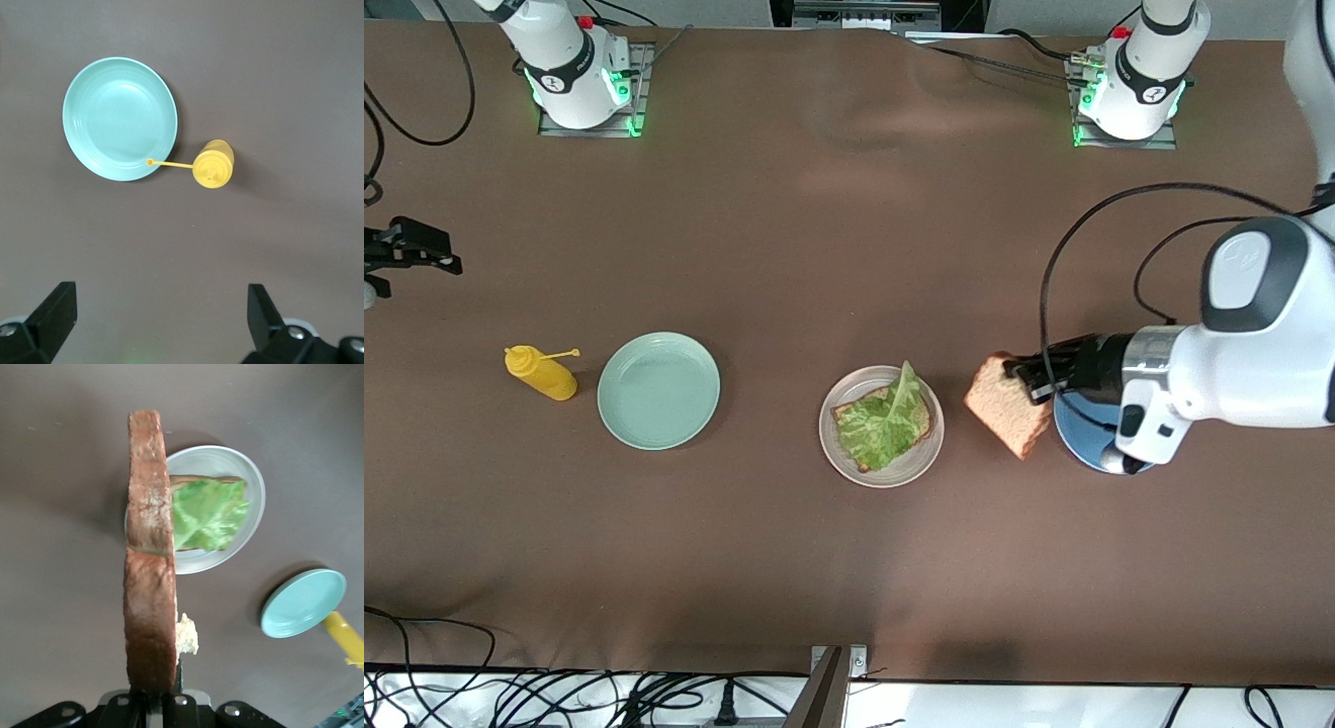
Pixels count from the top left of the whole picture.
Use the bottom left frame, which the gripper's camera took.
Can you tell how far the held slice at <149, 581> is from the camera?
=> 0.103 m
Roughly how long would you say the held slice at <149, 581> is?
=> 0.121 m
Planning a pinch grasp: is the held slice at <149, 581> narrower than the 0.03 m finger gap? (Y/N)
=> Y
